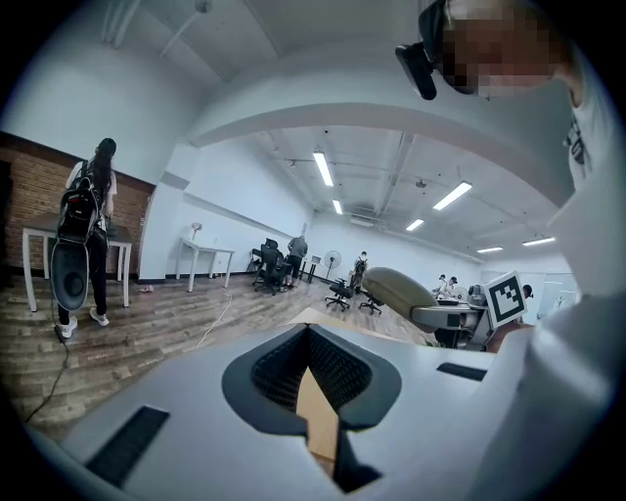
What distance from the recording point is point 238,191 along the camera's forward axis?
2.734 m

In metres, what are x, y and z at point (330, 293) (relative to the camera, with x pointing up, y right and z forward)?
(-1.397, 0.602, 4.573)

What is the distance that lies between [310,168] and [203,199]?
9.044ft

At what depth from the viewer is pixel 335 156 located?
9.777 feet

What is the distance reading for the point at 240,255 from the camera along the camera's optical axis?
134.12 inches

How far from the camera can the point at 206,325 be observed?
4.495ft

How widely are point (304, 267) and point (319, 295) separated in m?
1.871

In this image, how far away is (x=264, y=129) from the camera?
1.154 m

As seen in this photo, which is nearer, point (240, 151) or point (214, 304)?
point (214, 304)

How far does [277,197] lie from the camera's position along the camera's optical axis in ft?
13.036

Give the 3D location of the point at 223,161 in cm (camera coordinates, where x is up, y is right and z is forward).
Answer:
(156.9, -157.1, 219.9)

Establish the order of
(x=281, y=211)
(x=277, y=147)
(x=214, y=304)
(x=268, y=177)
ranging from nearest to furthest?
(x=214, y=304) → (x=277, y=147) → (x=268, y=177) → (x=281, y=211)

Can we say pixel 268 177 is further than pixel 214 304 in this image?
Yes

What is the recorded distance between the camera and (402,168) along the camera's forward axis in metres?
2.685

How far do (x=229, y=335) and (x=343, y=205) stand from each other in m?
5.656

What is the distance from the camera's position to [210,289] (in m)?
2.250

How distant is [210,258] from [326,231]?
15.066ft

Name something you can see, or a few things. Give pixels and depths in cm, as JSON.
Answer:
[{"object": "case", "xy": [402, 290], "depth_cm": 21.9}]
